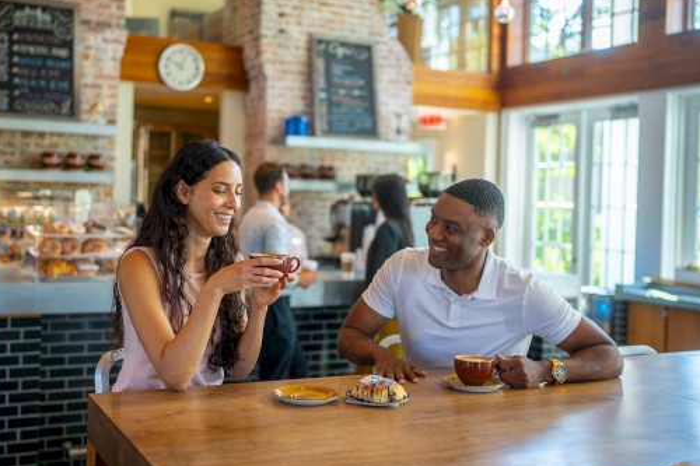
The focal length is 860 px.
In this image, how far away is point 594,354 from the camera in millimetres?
2674

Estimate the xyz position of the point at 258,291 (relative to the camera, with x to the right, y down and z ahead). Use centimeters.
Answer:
(-26, 17, 242)

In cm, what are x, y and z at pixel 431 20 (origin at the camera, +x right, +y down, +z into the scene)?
(109, -284, 1141)

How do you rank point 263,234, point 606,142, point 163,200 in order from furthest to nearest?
point 606,142
point 263,234
point 163,200

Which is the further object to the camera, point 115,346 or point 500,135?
point 500,135

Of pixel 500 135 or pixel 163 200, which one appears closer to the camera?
pixel 163 200

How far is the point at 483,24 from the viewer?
407 inches

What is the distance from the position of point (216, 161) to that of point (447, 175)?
5363 mm

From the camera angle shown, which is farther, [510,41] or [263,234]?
[510,41]

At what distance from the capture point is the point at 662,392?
99.7 inches

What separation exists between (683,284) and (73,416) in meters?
4.61

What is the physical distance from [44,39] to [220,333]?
523 cm

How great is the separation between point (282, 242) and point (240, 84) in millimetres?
4029

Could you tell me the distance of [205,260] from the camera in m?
2.64

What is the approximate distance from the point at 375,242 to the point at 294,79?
389 cm

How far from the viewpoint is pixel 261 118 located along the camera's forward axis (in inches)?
328

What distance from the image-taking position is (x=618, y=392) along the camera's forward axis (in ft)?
8.22

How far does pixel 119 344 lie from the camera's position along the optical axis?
8.86 feet

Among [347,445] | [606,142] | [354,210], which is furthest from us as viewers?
[606,142]

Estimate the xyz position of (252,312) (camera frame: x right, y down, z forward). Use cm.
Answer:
(-29, 24, 253)

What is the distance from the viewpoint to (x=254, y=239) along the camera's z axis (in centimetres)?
501

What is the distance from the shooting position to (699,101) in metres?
7.77

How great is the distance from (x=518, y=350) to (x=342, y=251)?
5.09 m
